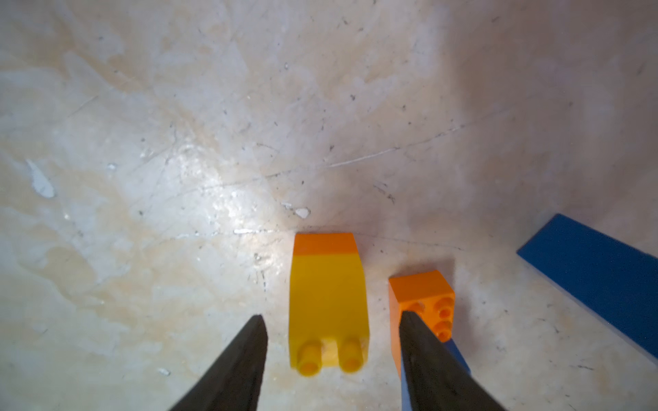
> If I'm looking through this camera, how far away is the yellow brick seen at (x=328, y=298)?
approx. 95 mm
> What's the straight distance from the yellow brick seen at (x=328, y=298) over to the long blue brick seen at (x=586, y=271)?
approx. 126 mm
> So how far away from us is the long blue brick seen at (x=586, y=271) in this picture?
approx. 111 mm
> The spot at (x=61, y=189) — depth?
approx. 106 mm
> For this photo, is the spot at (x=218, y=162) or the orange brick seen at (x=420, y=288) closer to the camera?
the spot at (x=218, y=162)
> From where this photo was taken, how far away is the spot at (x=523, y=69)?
approx. 107 mm
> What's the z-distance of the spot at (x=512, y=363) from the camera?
approx. 186 mm
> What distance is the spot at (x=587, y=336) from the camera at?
approx. 183 mm
